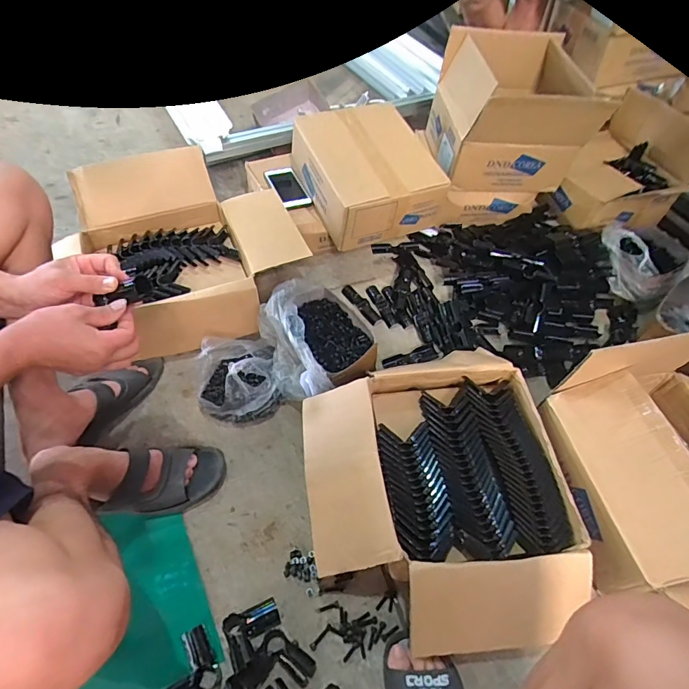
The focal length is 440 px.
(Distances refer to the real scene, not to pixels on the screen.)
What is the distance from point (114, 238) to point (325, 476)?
28.57 inches

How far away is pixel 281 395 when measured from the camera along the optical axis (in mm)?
881

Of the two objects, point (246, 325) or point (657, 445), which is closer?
point (657, 445)

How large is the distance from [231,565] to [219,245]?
0.664m

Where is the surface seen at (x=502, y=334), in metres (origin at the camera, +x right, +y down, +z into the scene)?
(0.362, -0.023, 1.012)

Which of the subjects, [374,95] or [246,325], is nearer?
[246,325]

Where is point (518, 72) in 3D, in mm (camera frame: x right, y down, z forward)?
(464, -727, 1182)

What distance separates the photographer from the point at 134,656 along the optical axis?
65.2 centimetres

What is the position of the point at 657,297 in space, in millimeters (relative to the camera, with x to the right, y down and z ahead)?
(717, -108, 1012)

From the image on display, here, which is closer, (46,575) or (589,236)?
(46,575)

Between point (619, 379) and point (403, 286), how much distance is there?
0.494 metres

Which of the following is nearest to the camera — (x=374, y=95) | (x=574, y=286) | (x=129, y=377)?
(x=129, y=377)

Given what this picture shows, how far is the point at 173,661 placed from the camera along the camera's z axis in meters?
0.649

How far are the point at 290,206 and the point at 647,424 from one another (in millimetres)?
849

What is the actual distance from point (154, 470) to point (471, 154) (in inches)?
37.64

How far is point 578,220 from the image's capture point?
1.180 metres

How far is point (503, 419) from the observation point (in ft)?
2.539

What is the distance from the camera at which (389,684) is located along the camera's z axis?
633mm

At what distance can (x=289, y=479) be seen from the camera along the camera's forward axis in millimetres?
804

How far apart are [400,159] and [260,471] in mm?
776

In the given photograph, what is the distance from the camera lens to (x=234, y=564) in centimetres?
72.4

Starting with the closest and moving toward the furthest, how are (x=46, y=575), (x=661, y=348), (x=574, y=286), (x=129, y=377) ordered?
(x=46, y=575) < (x=661, y=348) < (x=129, y=377) < (x=574, y=286)

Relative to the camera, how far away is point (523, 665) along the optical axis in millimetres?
652
